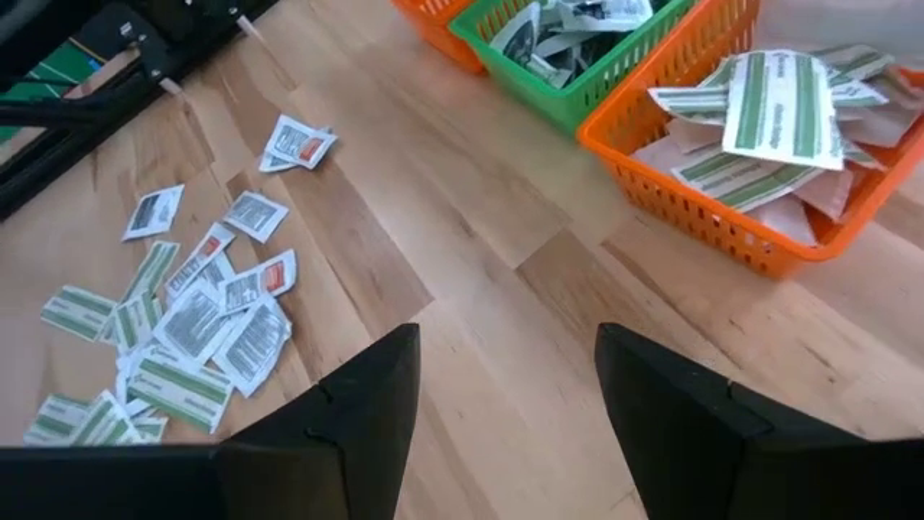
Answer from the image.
Are your fingers closer to the green basket at (566, 103) or the white printed packet at (155, 211)?
The green basket.

Is the robot's tool lined up with the orange basket at (624, 124), allowing 1 in of error?
Nope.

The green-and-white strip packet at (78, 309) within 30 in of the fingers' ends?
Yep.

The orange basket at (624, 124): how far in front of the fingers, along the direction the hand points in inches?
About 5.5 in.

